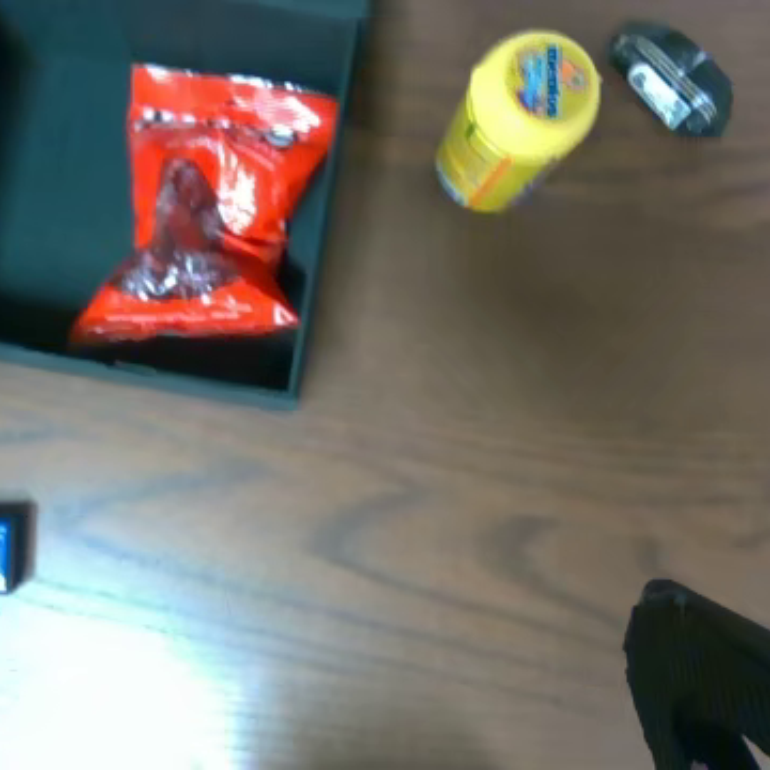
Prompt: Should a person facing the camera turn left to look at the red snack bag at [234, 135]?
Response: No

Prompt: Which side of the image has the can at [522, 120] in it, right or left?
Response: Right

